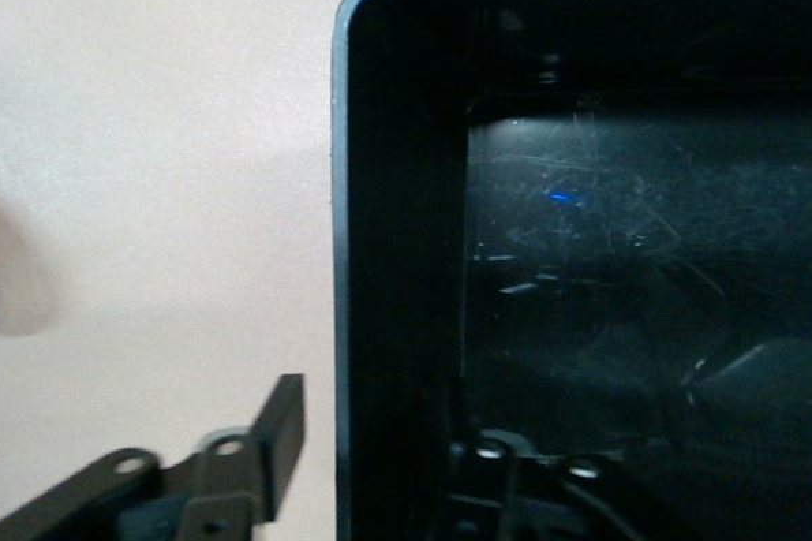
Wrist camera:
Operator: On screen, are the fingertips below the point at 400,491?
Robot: no
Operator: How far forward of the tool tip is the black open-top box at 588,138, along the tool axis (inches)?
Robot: 1.6in
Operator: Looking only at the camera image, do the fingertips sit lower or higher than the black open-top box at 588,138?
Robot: lower
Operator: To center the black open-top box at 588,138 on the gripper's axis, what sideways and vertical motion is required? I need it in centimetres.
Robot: 7.7cm to the right / 8.4cm up
